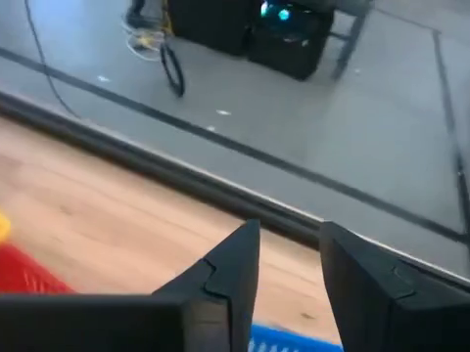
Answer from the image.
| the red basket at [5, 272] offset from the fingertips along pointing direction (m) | 0.061 |
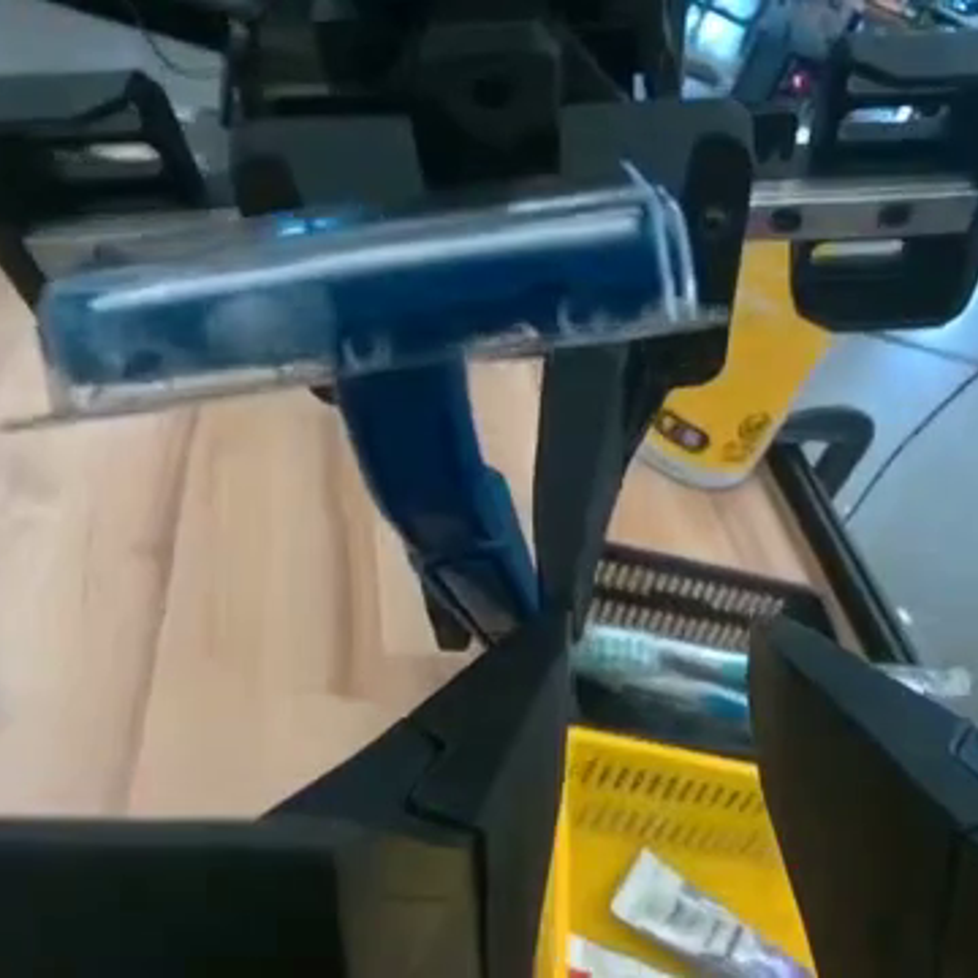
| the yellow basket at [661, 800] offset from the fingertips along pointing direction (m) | 0.195 |
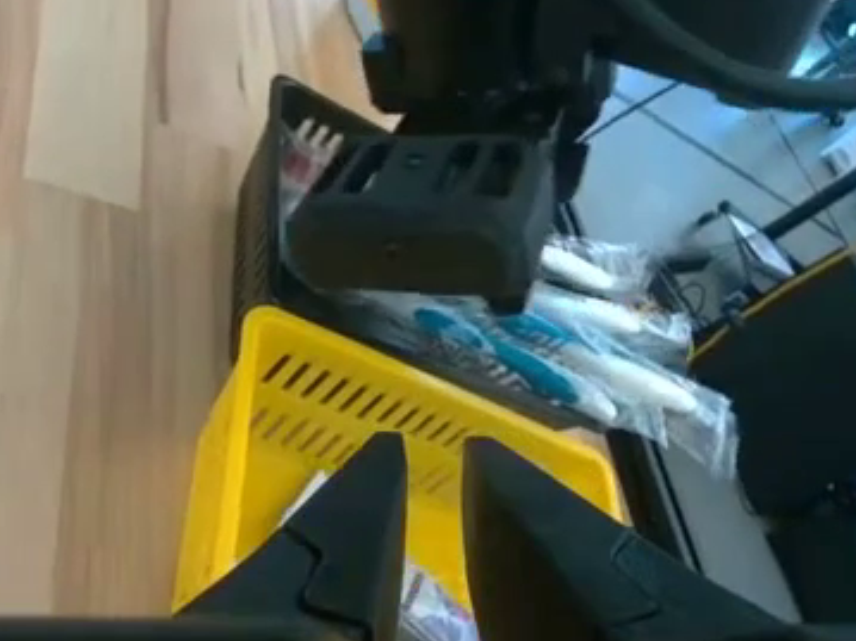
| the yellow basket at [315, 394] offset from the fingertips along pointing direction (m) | 0.126 |
